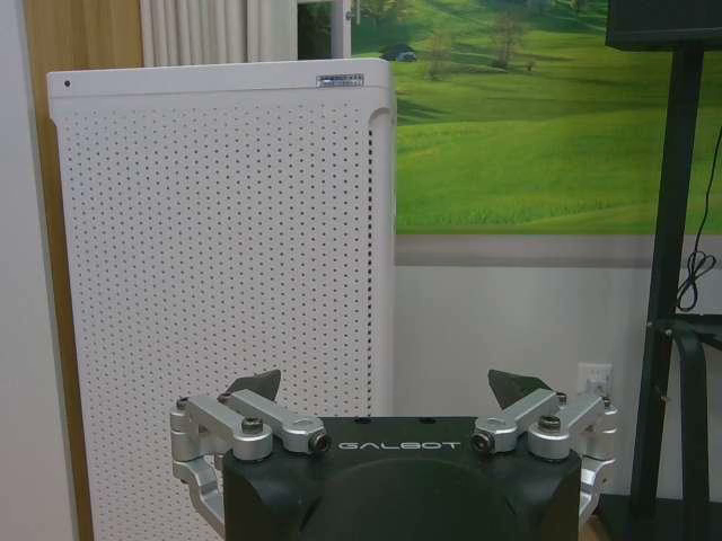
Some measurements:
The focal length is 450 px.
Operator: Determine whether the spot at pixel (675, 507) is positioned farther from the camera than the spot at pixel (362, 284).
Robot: Yes
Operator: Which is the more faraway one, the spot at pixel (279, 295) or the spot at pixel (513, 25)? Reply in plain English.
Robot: The farther one is the spot at pixel (513, 25).
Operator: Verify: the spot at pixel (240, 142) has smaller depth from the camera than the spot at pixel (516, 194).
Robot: Yes
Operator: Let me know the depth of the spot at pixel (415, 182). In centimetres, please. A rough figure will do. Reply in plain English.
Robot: 115 cm, roughly.
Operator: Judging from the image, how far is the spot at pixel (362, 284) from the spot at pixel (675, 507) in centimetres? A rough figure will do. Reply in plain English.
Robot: Somewhere around 105 cm.
